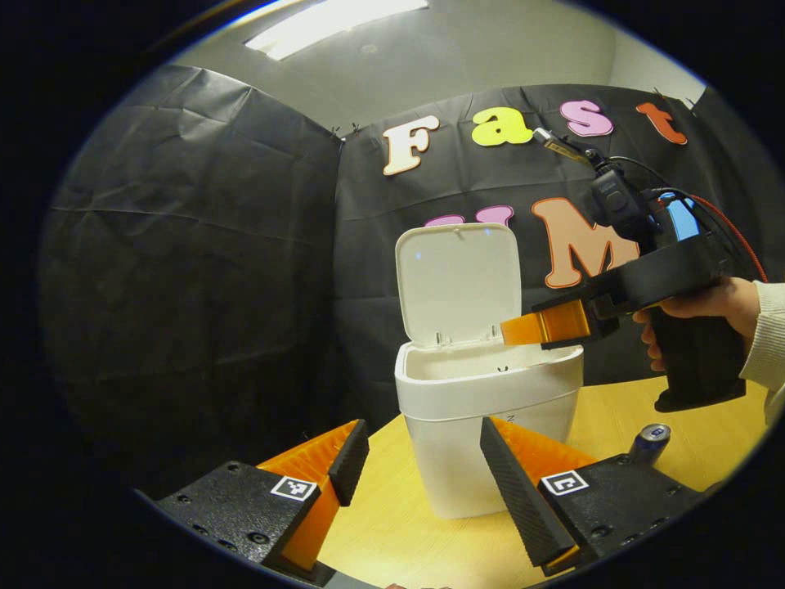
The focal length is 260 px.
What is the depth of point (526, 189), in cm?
67.5
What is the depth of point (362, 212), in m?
0.943
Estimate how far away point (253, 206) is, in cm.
58.9
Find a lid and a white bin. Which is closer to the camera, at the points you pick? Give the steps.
Lid: at (455, 258), depth ≈ 36.0 cm
White bin: at (513, 395), depth ≈ 20.1 cm
Comparison: 20.1 < 36.0
Closer to the camera: white bin
